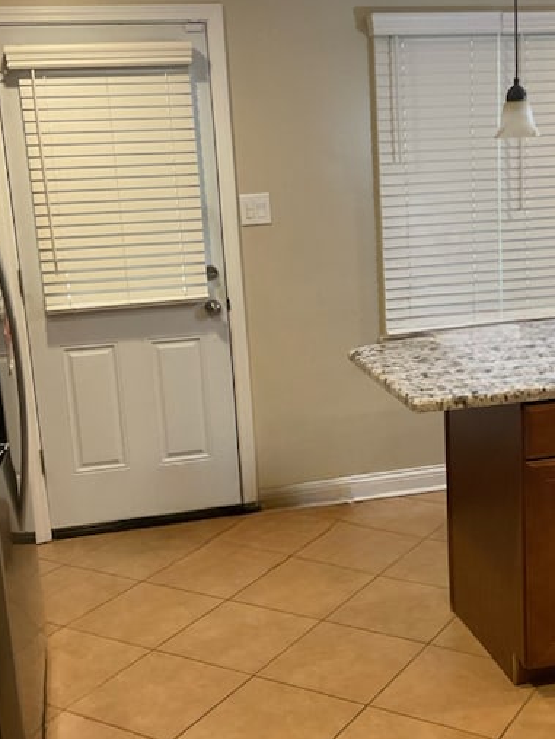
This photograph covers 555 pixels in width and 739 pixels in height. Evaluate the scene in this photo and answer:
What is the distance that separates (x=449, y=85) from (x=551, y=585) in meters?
2.34

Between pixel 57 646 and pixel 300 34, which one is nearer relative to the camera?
pixel 57 646

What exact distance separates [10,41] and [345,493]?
2.28 meters

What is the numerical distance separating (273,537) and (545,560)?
5.33 feet

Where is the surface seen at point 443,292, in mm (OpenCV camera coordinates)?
(729, -339, 4193)

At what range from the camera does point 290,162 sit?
13.1 feet

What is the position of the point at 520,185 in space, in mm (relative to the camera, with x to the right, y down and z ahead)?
(1069, -807, 4187)

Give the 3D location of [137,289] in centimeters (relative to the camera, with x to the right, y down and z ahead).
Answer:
(-56, -32, 397)

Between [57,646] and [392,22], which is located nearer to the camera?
[57,646]

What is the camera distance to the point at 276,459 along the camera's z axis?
13.9ft

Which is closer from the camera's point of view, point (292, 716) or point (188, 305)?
point (292, 716)

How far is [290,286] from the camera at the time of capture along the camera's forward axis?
4.09 m

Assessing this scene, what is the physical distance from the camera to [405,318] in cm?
419

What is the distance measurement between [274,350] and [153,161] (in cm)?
91

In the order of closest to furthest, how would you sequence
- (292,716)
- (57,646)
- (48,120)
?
(292,716) → (57,646) → (48,120)

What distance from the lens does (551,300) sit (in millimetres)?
4313

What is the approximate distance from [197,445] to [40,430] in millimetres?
643

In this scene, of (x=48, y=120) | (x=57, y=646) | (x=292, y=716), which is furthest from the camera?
(x=48, y=120)

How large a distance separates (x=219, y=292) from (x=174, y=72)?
0.88 m

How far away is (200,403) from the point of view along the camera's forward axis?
4.11m

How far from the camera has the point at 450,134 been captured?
161 inches

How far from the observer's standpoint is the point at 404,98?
4.01 m

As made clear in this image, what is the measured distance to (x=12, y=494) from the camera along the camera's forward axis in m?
2.49
